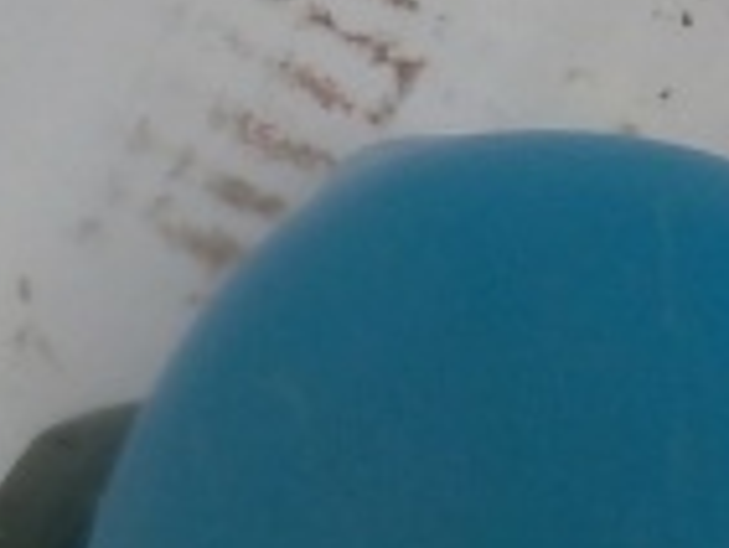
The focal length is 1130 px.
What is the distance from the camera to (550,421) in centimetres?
7.0

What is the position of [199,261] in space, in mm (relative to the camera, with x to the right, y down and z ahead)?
(-31, -2, 212)

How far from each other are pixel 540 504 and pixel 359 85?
0.152m

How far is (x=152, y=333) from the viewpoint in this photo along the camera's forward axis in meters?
0.213

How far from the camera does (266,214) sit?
212 millimetres

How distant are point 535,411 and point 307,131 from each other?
0.147 m

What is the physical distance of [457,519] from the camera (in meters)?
0.067

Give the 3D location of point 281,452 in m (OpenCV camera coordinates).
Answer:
(-0.005, 0.011, 0.071)

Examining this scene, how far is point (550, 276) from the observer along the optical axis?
75 mm

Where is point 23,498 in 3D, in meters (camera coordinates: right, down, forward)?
(-0.028, 0.018, 0.090)

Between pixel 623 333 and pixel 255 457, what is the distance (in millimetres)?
25

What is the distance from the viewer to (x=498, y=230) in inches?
3.07

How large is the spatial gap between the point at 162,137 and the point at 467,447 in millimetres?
152

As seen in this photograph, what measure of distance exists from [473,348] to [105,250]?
150 mm

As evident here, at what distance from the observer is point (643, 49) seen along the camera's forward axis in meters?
0.212

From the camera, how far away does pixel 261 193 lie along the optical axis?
8.35 inches

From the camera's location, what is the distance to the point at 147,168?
0.211 metres

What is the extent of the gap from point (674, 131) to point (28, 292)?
124mm
